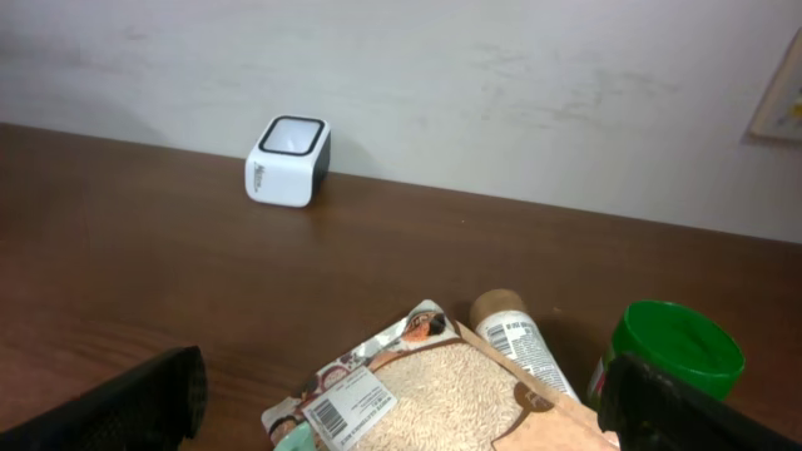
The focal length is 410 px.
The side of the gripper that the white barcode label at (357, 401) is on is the left.
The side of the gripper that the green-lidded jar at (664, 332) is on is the right.
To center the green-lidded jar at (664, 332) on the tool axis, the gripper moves 166 millimeters to the right and 94 millimeters down.
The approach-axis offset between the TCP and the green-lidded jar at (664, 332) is 130 millimeters.
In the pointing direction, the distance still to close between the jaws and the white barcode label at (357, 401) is 117 millimeters.
